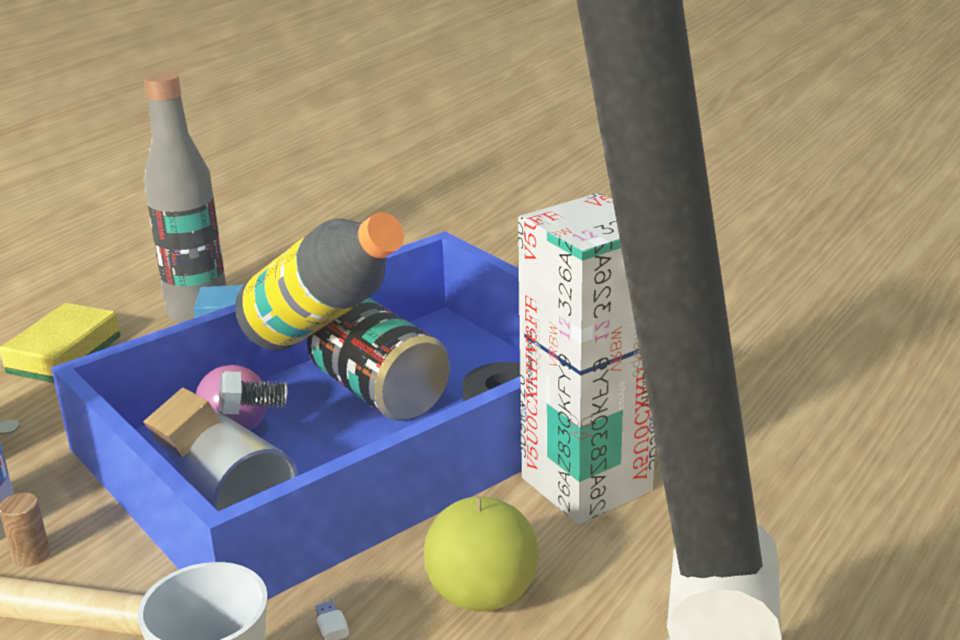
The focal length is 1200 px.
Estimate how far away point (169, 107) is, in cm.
105.8
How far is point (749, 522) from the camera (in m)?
0.618
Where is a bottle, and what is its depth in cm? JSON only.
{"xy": [317, 280], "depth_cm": 87.9}
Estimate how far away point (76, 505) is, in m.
0.894
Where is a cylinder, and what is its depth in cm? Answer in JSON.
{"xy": [25, 529], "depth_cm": 81.9}
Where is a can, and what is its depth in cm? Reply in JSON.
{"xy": [382, 360], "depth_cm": 93.8}
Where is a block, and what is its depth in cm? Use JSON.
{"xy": [181, 421], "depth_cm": 84.7}
